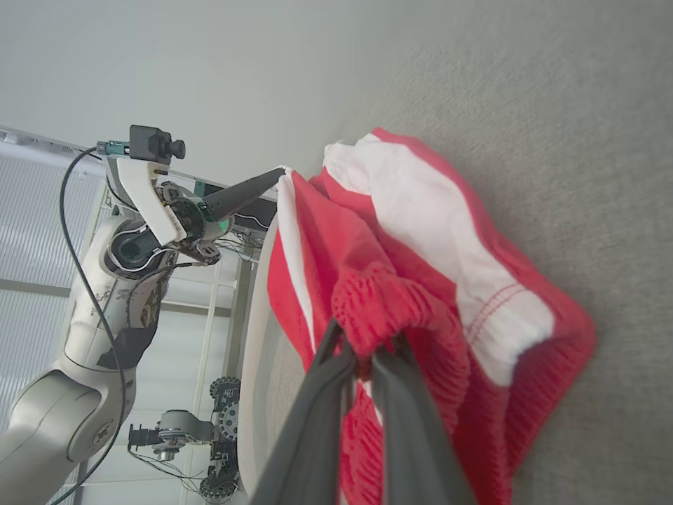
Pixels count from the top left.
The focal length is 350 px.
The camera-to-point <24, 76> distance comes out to 0.74 meters.
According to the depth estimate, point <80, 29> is 0.64 meters from the camera.
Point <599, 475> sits 0.09 meters from the camera.
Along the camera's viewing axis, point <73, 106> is 0.83 meters out.
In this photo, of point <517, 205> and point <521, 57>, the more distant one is point <521, 57>.
